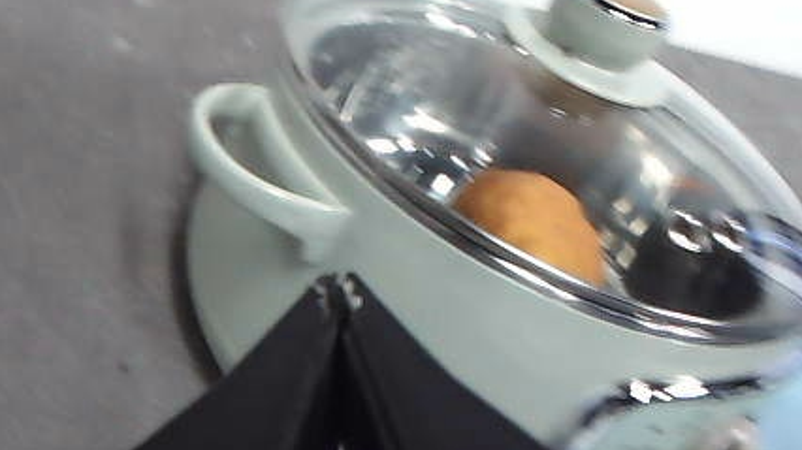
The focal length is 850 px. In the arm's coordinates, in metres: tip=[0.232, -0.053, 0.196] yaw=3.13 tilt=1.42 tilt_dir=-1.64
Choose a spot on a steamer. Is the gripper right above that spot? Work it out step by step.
Steamer: at (439, 279)
Spot straight below the gripper: below the picture
Offset right in the picture: about 0.056 m
Offset up in the picture: about 0.100 m
Picture right, in the arm's axes = (cos(yaw), sin(yaw)) = (cos(3.13), sin(3.13)) = (-1.000, 0.012)
Picture up, in the arm's axes = (-sin(yaw), cos(yaw)) = (-0.012, -1.000)
Move = offset right * picture right + offset up * picture up = 0.056 * (-1.000, 0.012) + 0.100 * (-0.012, -1.000) = (-0.057, -0.099) m
New position = tip + move = (0.232, -0.053) + (-0.057, -0.099) = (0.175, -0.152) m
Length of the move = sqrt((-0.057)^2 + (-0.099)^2) = 0.114 m
Lined up (within 0.02 m)? 0.114 >= 0.02, so no
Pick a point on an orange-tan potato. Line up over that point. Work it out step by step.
Orange-tan potato: at (529, 219)
Spot straight below the gripper: below the picture
Offset right in the picture: about 0.111 m
Offset up in the picture: about 0.176 m
Picture right, in the arm's axes = (cos(yaw), sin(yaw)) = (cos(3.13), sin(3.13)) = (-1.000, 0.012)
Picture up, in the arm's axes = (-sin(yaw), cos(yaw)) = (-0.012, -1.000)
Move = offset right * picture right + offset up * picture up = 0.111 * (-1.000, 0.012) + 0.176 * (-0.012, -1.000) = (-0.113, -0.175) m
New position = tip + move = (0.232, -0.053) + (-0.113, -0.175) = (0.119, -0.228) m
Length of the move = sqrt((-0.113)^2 + (-0.175)^2) = 0.208 m
Lined up before moving (within 0.02 m)? 0.208 >= 0.02, so no
